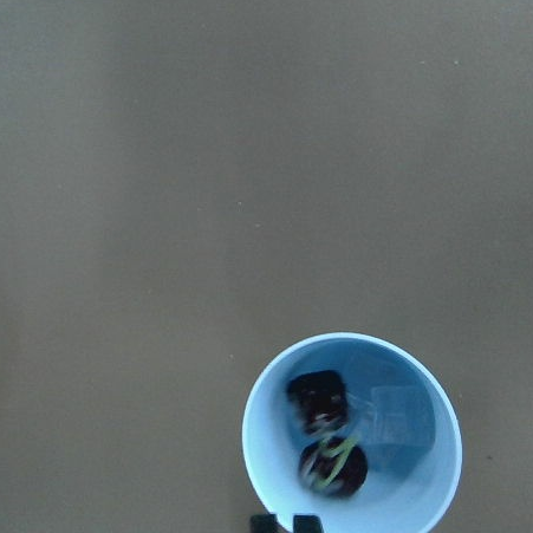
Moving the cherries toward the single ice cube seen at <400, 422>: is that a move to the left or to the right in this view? right
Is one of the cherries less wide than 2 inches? Yes
